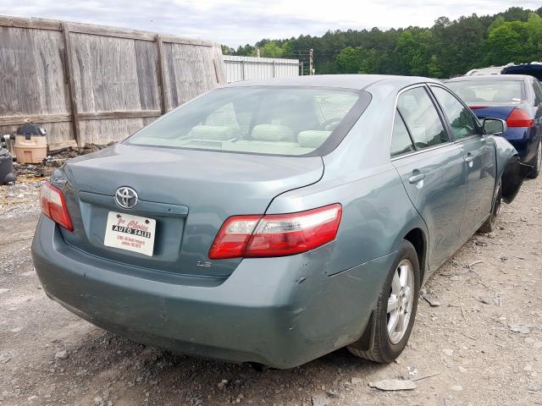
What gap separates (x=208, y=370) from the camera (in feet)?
9.31

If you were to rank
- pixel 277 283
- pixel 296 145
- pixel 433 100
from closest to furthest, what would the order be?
pixel 277 283 < pixel 296 145 < pixel 433 100

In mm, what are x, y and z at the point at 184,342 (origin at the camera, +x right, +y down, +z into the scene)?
(-361, 583, 2195)

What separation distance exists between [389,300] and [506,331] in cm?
104

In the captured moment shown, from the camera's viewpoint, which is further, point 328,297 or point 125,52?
point 125,52

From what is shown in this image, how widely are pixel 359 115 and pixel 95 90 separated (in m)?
9.20

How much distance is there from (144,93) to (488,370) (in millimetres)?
10617

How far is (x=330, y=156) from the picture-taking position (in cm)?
244

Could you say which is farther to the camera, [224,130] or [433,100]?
[433,100]

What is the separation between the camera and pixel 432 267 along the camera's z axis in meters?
3.35

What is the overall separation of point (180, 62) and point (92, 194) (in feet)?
36.7

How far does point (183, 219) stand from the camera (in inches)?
85.4

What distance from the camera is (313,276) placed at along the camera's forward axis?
2.10 metres

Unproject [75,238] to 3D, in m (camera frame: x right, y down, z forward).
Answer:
(-0.93, 0.17, 2.51)

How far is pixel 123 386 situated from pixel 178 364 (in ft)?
1.05

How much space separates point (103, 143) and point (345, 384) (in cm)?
950

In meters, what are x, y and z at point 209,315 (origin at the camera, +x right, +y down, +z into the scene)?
(-0.24, 0.45, 2.08)

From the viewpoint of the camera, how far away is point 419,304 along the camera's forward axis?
369cm

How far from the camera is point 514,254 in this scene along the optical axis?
4734mm

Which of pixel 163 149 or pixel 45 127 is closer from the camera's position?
pixel 163 149

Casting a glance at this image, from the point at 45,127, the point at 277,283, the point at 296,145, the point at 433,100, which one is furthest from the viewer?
the point at 45,127

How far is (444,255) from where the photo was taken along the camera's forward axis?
3.58 m

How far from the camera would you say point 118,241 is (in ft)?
7.62
